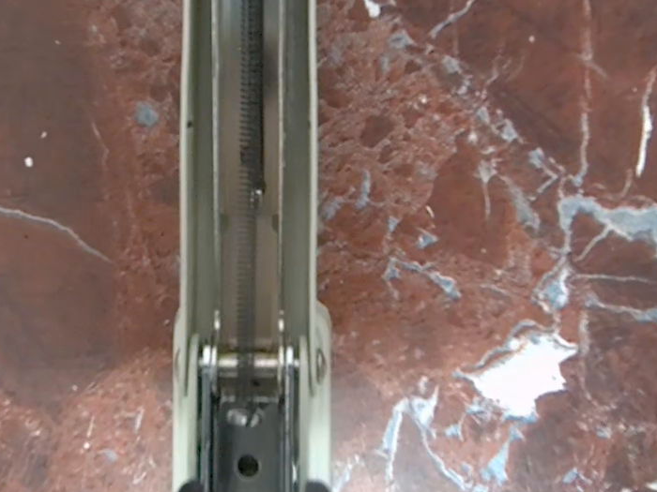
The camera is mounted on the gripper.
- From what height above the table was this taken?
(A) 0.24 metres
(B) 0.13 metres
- (B)
